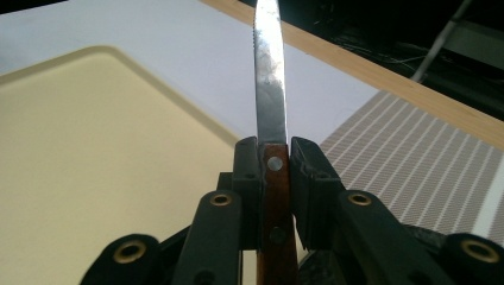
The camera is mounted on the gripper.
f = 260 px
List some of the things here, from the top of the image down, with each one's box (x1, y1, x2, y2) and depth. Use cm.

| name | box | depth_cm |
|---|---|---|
| beige tray | [0, 46, 237, 284] | 25.0 |
| striped placemat | [321, 91, 504, 245] | 26.4 |

